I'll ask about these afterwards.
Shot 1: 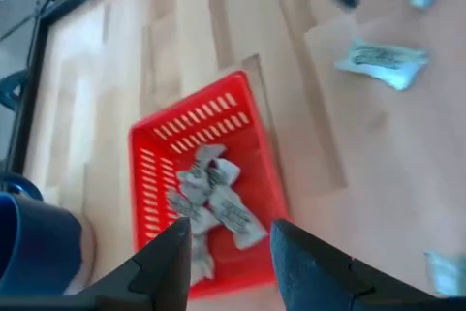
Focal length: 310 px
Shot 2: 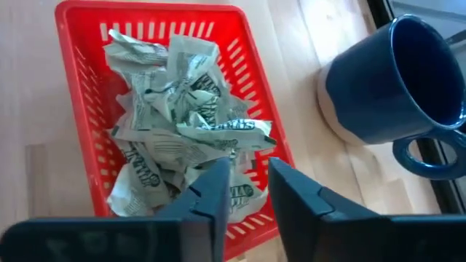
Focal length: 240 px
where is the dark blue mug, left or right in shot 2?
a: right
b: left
a
